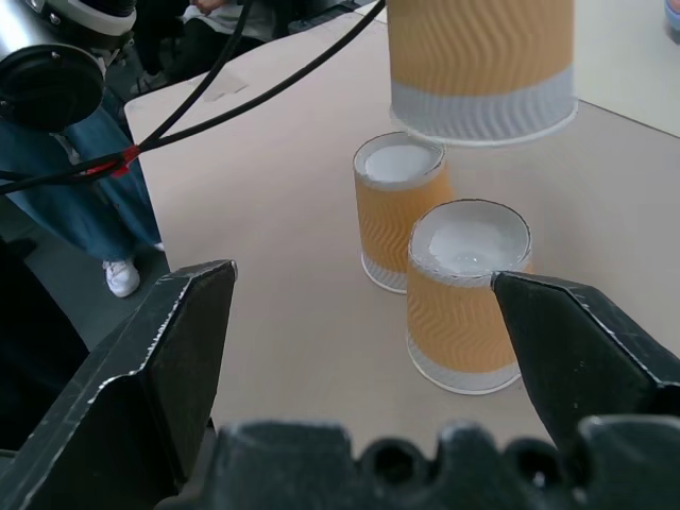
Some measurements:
1. Guess how far the spot at pixel (x=183, y=366) is from the lens. (Unit: meters) Number only.
0.066
2. What's the camera's distance to the spot at pixel (x=368, y=170) (meters)? Number only.
0.230
3. I need to know if the spot at pixel (x=435, y=114) is closer than 0.44 meters to the camera.
Yes.
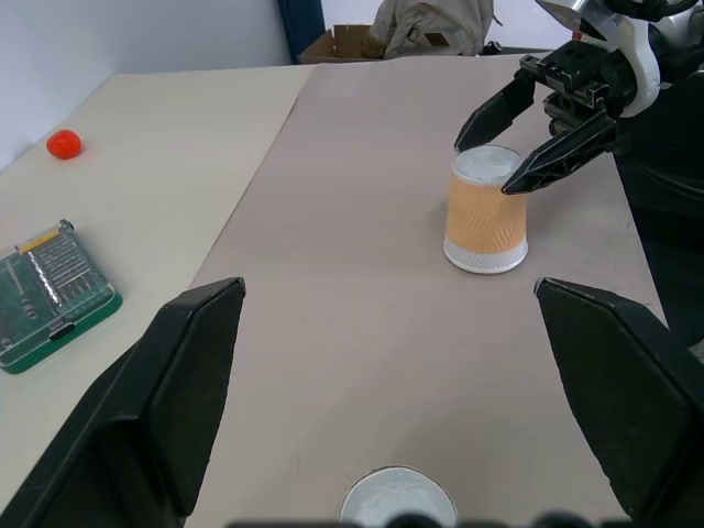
4. Guess how far the spot at pixel (x=21, y=264) is from the lens. (Unit: meters) Number only.
0.426
5. What's the camera's distance to the spot at pixel (x=450, y=227) (meters)? Number only.
0.362
6. I need to know if the spot at pixel (x=66, y=223) is closer than 0.7 meters to the camera.
Yes.
